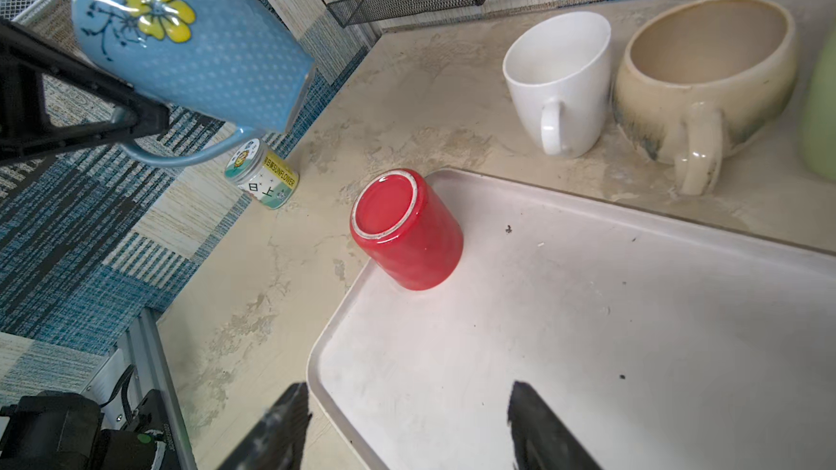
The sideways correction needed to align the end effector with the red mug is 0.4 centimeters left.
The TCP must translate sideways to align with the yellow flower, by 13.3 centimeters left.
The forward distance from the fingertips along the tool axis to the white tray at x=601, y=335 is 11.5 centimeters.
Taken left-right from the claw, the white tray is located 14.0 centimeters right.
